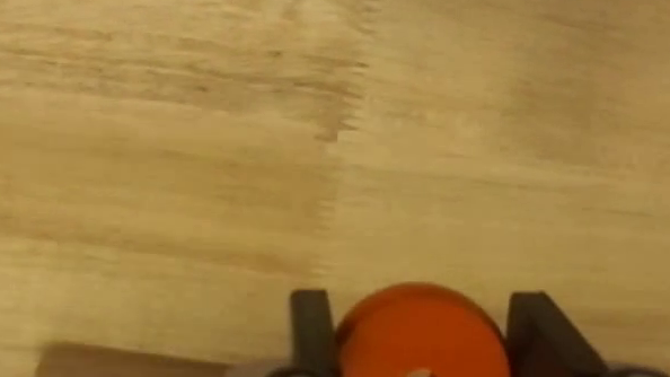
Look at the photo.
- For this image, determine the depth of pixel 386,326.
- 16.7 centimeters.
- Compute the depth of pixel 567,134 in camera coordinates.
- 26.9 centimeters.
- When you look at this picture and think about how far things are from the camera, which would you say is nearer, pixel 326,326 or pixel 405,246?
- Pixel 326,326.
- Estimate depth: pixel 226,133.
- 24.7 centimeters.
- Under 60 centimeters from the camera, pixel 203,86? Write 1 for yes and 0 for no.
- 1
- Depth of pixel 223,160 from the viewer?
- 24.9 centimeters.
